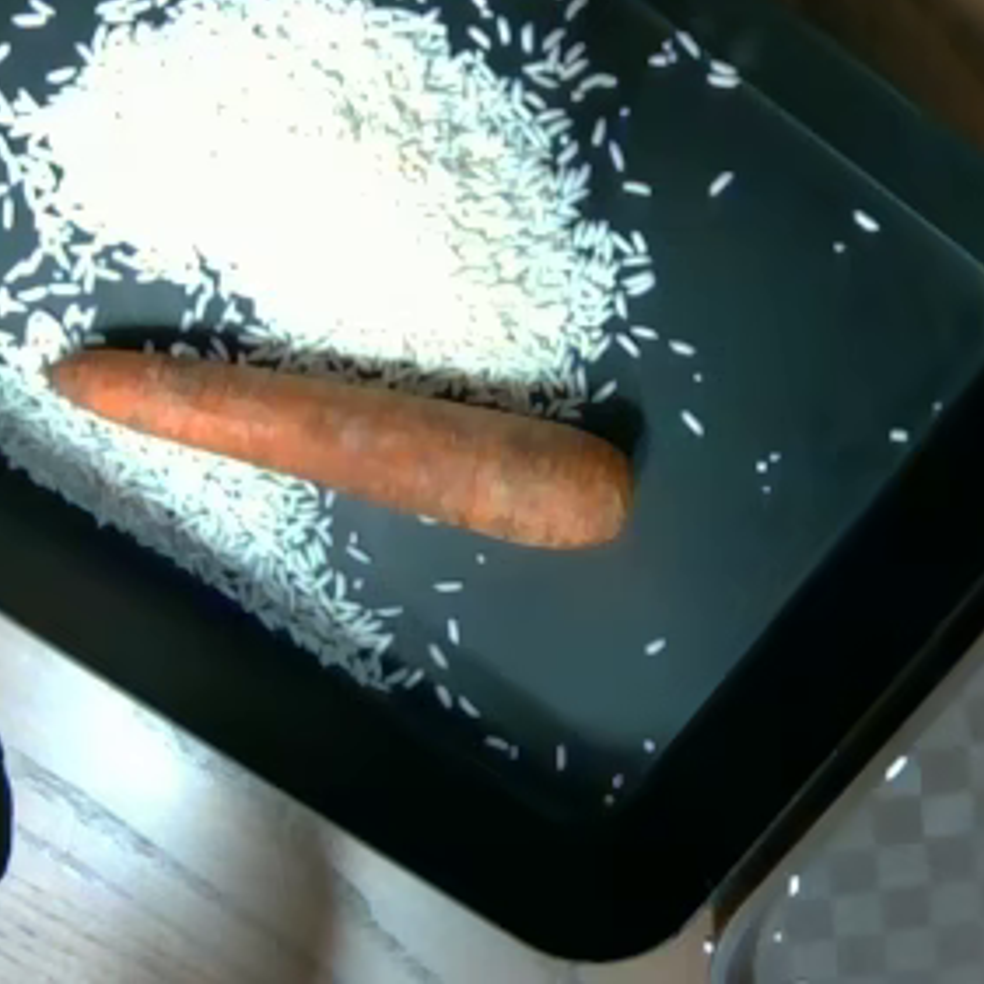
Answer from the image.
Input: Determine whether the carrot stick is narrower than 37 mm. Write 1 for yes and 0 for no.
Output: 1
Input: what's the real distance the black tray located at (817, 579) to the carrot stick located at (506, 474)
A rough figure will do.
Output: 83 mm
Input: how long the carrot stick in real life
A rough figure will do.
Output: 128 mm
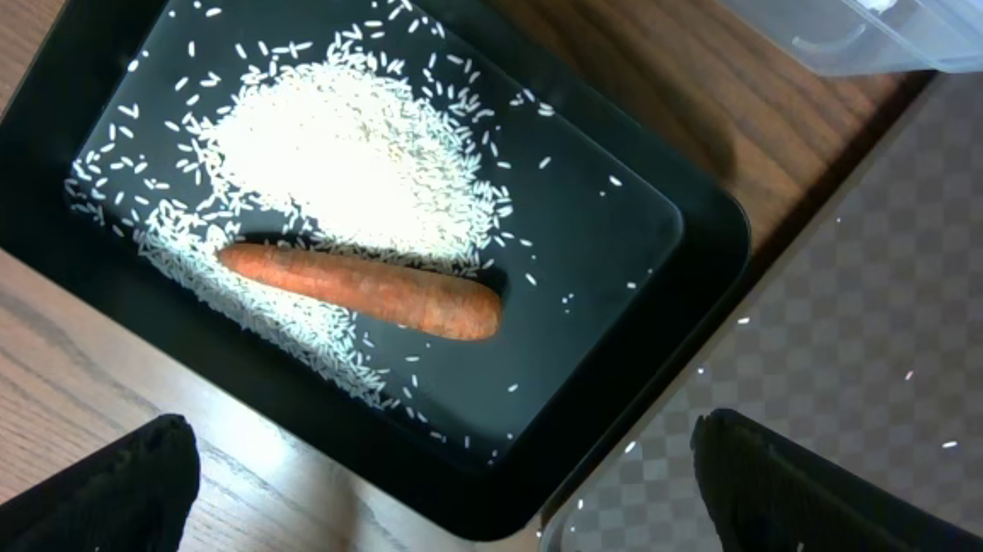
Input: what's the real distance the black tray located at (598, 355) to the carrot stick located at (443, 305)
A rough figure will do.
Output: 83 mm
